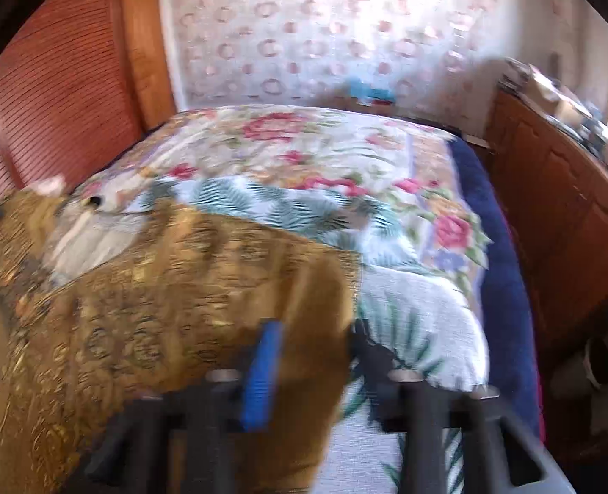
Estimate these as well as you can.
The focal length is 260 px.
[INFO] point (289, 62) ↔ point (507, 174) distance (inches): 59
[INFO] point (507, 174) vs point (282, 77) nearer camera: point (507, 174)
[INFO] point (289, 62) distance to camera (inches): 56
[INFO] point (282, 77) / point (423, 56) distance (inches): 37
